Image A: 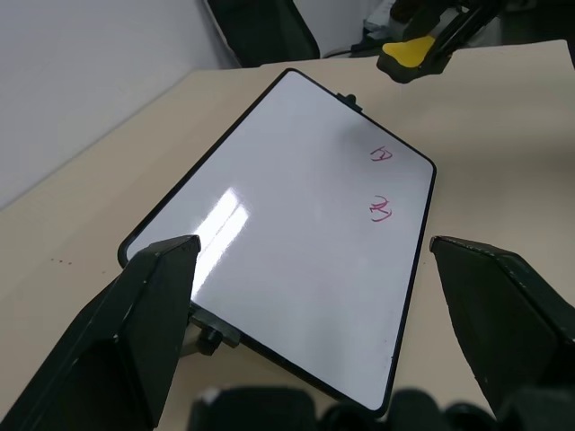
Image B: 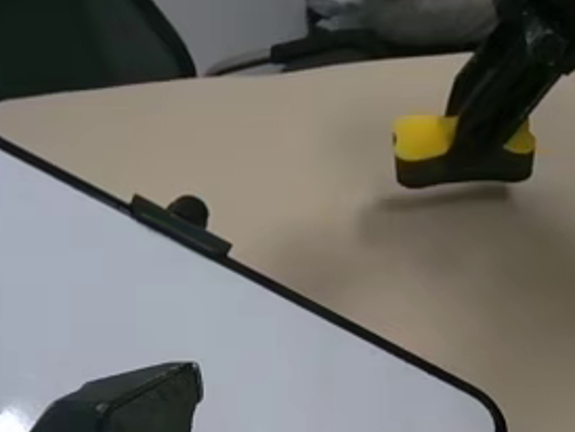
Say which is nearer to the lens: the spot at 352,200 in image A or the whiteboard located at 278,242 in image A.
the whiteboard located at 278,242 in image A
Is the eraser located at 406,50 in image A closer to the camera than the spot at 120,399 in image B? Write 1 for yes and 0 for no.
0
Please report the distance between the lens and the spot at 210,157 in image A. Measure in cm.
about 28.8 centimetres
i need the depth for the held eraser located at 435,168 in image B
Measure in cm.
about 41.5 centimetres
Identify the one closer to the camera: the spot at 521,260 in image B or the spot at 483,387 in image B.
the spot at 483,387 in image B
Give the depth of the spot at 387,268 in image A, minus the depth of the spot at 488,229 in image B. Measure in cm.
-11.3 centimetres
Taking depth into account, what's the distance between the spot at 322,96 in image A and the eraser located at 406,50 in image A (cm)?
about 11.5 centimetres
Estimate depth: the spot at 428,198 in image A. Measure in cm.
about 36.9 centimetres
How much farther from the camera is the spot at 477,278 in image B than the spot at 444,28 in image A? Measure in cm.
9.9 centimetres
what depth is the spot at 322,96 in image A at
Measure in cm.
about 38.9 centimetres
